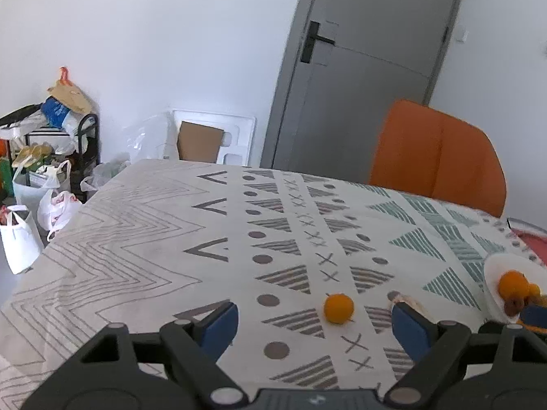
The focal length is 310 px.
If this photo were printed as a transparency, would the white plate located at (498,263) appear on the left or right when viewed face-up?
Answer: right
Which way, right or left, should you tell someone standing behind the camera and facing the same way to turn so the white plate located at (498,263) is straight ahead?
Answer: right
